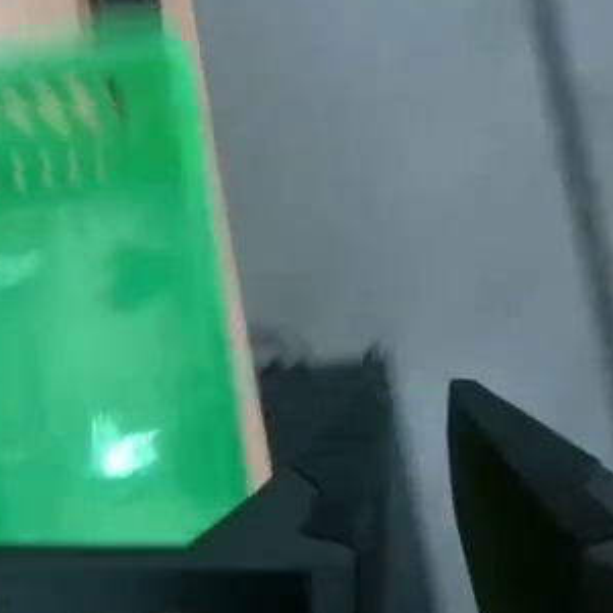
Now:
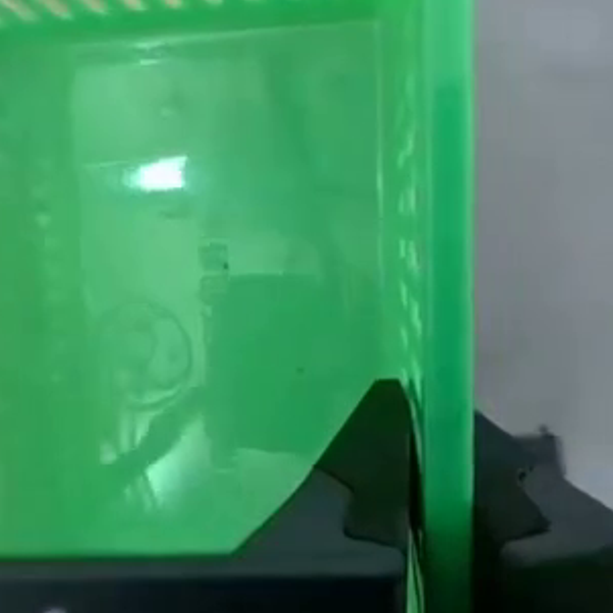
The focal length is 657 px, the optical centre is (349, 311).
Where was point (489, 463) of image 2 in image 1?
on the gripper
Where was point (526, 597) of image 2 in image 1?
on the gripper
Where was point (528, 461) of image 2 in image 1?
on the gripper
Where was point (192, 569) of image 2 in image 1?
on the gripper
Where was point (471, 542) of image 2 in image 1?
on the gripper
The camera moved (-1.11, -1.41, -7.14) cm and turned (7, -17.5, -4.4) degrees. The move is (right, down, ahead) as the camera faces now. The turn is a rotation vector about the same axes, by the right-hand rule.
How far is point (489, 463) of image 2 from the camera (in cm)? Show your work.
Match in image 1: it moves with the camera, so can't triangulate
Depth by eye ≈ 7.6 cm
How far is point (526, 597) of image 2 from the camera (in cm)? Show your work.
Match in image 1: it moves with the camera, so can't triangulate
Depth by eye ≈ 5.2 cm
